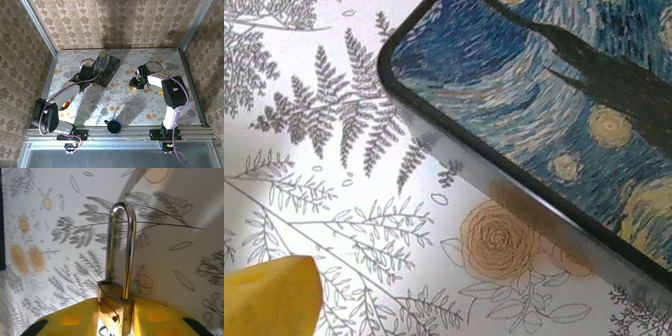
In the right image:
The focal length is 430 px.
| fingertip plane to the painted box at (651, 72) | 7.7 centimetres |
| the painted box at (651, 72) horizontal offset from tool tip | right by 4.8 centimetres |
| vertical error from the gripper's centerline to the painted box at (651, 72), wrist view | up by 1.9 centimetres |
